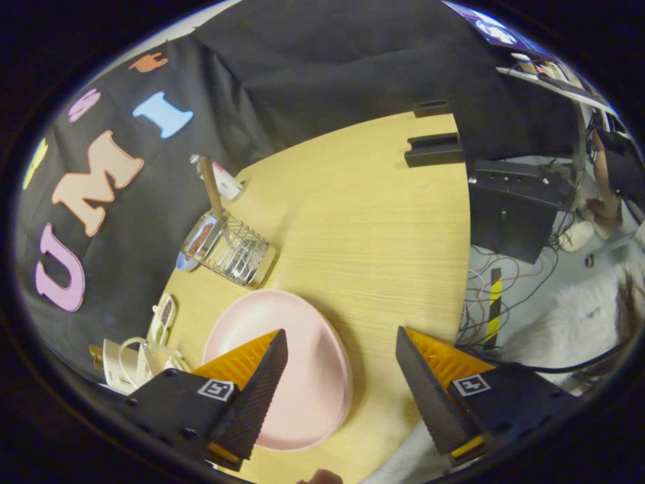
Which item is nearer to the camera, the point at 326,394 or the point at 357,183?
the point at 326,394

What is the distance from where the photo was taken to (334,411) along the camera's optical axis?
0.422 ft

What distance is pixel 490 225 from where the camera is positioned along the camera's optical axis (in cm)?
59.1

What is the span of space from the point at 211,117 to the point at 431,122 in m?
0.96

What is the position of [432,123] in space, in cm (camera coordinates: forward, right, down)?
(32.7, 20.3, -26.8)

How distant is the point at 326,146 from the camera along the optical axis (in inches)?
19.87

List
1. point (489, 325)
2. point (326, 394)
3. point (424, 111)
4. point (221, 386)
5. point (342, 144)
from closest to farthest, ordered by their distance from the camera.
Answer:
point (221, 386) < point (326, 394) < point (424, 111) < point (342, 144) < point (489, 325)

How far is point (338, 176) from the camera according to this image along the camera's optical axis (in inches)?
14.55

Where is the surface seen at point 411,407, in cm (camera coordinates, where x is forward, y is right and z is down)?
(10.9, 6.3, 14.4)

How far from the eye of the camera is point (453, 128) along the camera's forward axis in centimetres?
28.3

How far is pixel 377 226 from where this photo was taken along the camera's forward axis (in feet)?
0.80

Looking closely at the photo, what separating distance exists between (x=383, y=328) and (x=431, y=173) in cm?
22.4

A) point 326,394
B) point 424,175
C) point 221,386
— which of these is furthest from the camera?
point 424,175

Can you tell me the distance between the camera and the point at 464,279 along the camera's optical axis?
0.500ft

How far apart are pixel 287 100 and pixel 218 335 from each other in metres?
1.11

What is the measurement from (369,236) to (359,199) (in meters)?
0.08

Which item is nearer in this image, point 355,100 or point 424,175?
point 424,175

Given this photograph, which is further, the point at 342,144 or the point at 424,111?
the point at 342,144

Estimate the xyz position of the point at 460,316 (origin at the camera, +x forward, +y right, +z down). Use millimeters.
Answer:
(137, 106, 66)

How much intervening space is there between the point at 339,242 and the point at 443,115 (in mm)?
368

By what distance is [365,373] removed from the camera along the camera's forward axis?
14.9 centimetres

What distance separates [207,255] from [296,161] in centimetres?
40.5

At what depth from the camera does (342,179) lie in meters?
0.35
